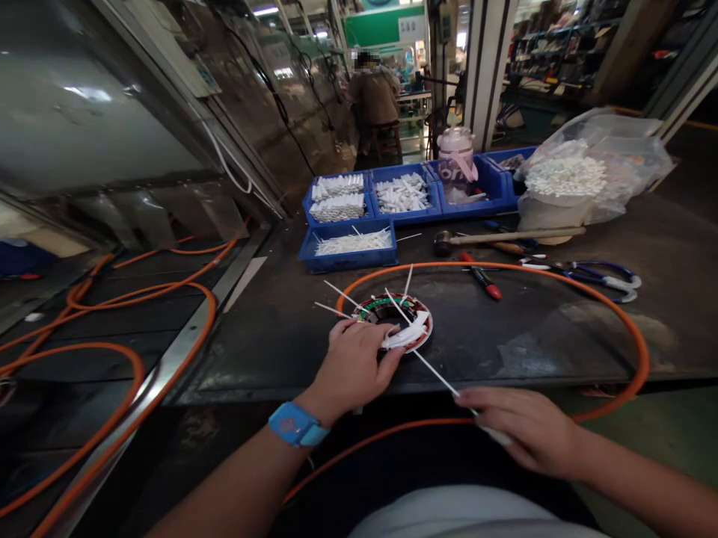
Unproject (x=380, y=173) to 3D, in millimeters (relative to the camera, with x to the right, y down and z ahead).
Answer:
(61, -357, 658)

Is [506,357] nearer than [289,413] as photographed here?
No

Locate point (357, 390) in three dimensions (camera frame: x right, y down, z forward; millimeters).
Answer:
(-1, 163, 243)

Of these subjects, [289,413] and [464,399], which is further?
[289,413]

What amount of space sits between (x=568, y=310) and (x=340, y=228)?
0.49m

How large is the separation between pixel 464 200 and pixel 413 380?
0.52 meters

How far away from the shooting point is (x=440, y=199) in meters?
0.51

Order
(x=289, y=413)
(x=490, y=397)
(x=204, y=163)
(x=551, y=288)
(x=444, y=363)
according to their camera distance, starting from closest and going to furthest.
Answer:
(x=490, y=397), (x=289, y=413), (x=444, y=363), (x=551, y=288), (x=204, y=163)

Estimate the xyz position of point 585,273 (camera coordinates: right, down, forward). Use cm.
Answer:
(38.3, 1.0, 33.7)

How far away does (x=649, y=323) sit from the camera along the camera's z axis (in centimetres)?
26.5

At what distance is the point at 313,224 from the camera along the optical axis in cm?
57.1

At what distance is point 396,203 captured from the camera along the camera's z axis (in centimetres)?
57.3

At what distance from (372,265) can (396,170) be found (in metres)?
0.41

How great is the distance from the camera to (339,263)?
499 mm

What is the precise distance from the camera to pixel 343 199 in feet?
1.86

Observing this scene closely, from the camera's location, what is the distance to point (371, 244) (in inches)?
20.22

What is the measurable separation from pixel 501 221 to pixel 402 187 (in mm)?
285

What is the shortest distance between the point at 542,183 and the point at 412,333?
15.15 inches

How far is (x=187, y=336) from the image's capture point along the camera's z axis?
48.9 centimetres

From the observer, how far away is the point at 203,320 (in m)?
0.50

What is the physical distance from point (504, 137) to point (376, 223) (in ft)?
2.88

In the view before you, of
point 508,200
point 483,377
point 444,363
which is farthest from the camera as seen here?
point 508,200
